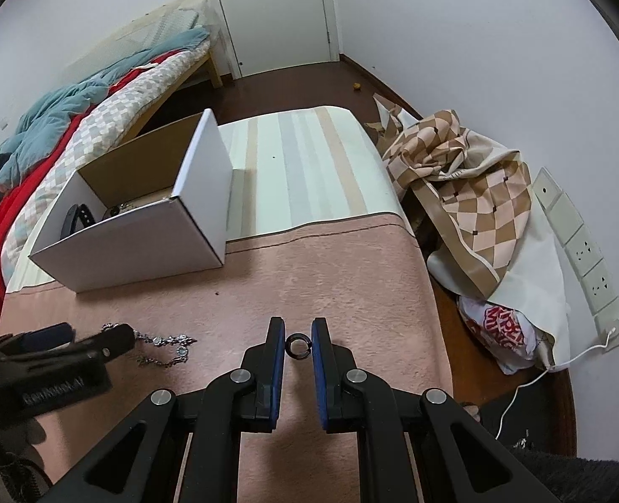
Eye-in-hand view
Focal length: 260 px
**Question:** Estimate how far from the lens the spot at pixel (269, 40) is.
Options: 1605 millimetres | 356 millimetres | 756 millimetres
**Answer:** 1605 millimetres

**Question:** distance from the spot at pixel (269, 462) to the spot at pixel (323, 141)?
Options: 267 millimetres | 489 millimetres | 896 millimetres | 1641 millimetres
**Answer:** 267 millimetres

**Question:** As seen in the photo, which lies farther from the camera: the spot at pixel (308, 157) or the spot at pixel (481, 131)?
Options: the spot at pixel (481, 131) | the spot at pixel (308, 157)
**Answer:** the spot at pixel (481, 131)

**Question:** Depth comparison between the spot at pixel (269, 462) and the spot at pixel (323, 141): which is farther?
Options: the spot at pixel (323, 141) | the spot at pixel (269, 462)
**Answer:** the spot at pixel (323, 141)

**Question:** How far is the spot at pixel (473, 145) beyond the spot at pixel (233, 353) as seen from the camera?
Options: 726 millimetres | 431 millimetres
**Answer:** 431 millimetres

